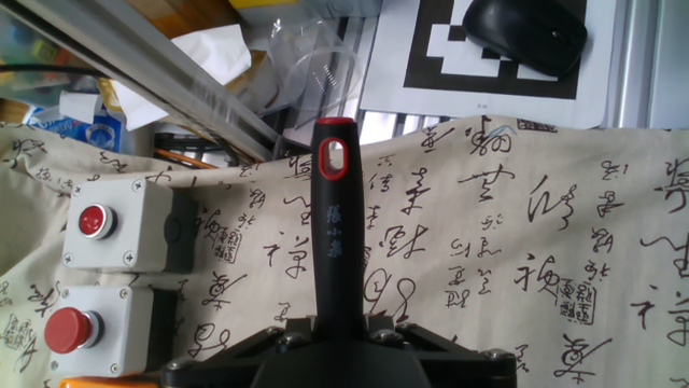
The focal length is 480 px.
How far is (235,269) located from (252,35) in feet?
0.80

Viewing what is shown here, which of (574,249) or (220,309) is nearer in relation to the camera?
(574,249)

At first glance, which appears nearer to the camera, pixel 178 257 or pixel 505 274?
pixel 505 274

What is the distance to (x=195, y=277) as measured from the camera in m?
0.47

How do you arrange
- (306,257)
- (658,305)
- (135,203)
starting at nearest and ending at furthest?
(658,305) < (135,203) < (306,257)

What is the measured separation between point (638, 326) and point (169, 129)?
1.516 ft

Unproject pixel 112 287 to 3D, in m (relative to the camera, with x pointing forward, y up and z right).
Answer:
(0.409, -0.082, -0.197)

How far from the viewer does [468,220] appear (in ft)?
1.35

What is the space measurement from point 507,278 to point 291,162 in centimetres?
20.5

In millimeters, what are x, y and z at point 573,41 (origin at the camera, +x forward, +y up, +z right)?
(416, 126, 191)

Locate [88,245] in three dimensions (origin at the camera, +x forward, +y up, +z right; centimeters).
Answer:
(40.5, -4.6, -21.5)

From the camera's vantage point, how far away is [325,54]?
49.0 centimetres

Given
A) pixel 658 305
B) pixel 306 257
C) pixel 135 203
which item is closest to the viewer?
pixel 658 305

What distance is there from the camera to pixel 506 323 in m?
0.39

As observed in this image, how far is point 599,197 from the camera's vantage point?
1.279ft

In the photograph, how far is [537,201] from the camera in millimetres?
401

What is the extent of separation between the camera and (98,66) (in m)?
0.27

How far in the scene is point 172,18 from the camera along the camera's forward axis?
1.443 feet

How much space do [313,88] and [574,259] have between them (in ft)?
0.93

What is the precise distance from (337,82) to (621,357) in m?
0.34

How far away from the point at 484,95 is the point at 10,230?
49.0 cm

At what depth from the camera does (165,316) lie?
1.470 ft

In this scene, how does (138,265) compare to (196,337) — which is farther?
(196,337)
